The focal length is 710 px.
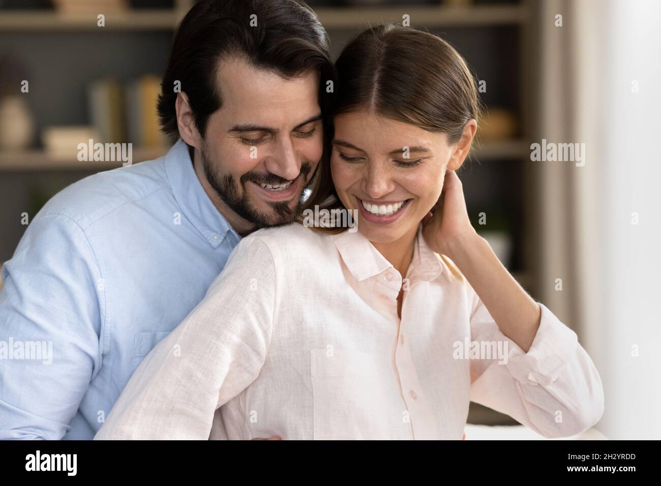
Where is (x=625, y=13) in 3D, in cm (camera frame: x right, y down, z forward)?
(119, -93, 288)

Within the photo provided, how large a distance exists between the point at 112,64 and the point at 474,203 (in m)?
1.79

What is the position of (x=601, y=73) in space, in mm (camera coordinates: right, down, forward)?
(1125, -704, 2955)

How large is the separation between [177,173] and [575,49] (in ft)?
6.84

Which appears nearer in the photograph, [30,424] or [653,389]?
[30,424]

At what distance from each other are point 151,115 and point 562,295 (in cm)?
192

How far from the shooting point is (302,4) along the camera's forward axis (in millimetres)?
1459

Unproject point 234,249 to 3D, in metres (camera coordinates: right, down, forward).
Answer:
(-0.18, 0.01, 1.31)

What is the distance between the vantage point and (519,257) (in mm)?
3283

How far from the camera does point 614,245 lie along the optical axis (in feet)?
9.62

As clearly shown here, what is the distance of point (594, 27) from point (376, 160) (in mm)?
2112

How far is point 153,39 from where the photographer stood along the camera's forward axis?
10.5 feet

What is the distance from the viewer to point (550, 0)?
2.95 meters

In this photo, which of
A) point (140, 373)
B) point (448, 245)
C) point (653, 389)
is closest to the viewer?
point (140, 373)

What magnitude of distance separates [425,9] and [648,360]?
5.61ft

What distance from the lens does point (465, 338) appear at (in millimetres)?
1366

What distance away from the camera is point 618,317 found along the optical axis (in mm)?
2922

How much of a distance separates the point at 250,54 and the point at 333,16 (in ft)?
5.78

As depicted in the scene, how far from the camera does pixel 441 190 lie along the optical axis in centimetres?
135

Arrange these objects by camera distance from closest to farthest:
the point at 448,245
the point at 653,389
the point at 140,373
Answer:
the point at 140,373 < the point at 448,245 < the point at 653,389

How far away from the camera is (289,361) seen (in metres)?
1.18

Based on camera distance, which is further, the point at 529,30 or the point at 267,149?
the point at 529,30
